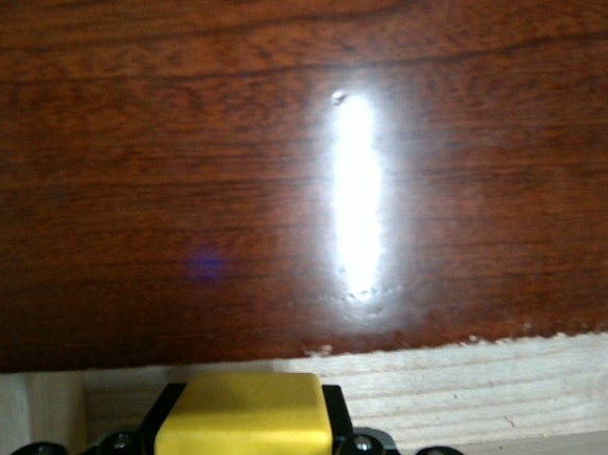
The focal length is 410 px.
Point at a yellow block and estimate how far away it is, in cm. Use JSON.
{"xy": [243, 441], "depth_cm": 11.0}
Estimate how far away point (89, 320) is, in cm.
10.3
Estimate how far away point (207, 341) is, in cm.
10.6
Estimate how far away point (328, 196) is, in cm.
10.8
